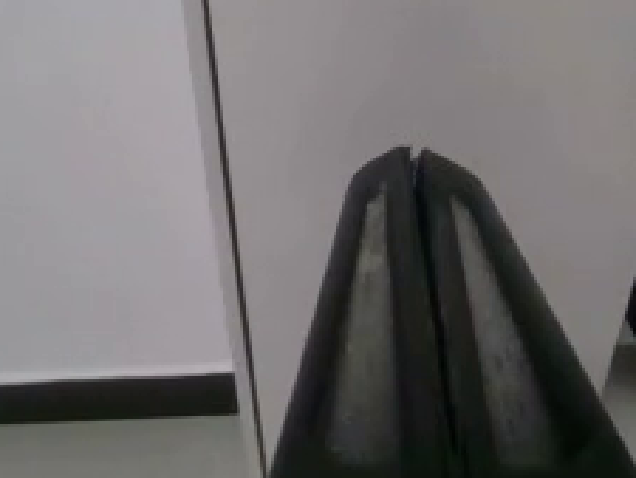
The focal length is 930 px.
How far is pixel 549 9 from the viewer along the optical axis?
1.624 ft

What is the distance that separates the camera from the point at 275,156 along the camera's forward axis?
1.801 feet

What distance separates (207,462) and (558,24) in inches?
32.71

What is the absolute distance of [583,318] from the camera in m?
0.679

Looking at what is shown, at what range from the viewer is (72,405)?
3.934 feet

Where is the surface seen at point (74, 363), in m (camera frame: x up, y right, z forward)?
(-0.154, -0.305, 1.163)

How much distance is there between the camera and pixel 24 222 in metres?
0.996

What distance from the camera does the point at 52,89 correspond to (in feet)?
2.900

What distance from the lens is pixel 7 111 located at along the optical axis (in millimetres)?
900

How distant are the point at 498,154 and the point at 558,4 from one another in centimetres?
10.4

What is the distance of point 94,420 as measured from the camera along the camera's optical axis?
1.218 meters

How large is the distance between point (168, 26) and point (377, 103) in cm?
36.7

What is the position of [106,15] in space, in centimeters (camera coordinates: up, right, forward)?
(20.2, -19.2, 83.2)

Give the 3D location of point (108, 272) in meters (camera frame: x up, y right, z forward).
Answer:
(-0.038, -0.239, 1.055)

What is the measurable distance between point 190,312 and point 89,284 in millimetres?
123

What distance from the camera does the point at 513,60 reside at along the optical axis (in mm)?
516
